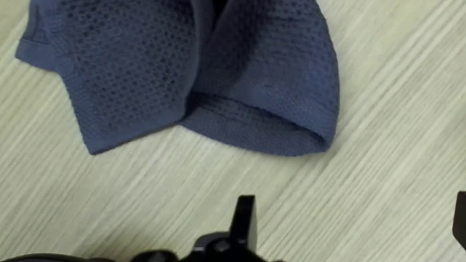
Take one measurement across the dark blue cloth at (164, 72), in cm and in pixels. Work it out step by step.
Real size: about 19.3 cm
Edges: (54, 72), (338, 72)
Size in pixels = 338 - 54 = 284 px
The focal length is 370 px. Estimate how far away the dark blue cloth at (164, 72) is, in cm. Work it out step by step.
Depth = focal length * real size / size in pixels = 370 * 19.3 / 284 = 25.1 cm
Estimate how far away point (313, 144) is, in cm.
23.3
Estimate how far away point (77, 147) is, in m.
0.264
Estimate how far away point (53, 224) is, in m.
0.264
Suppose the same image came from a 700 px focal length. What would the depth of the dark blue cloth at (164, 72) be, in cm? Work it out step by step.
Depth = focal length * real size / size in pixels = 700 * 19.3 / 284 = 47.6 cm
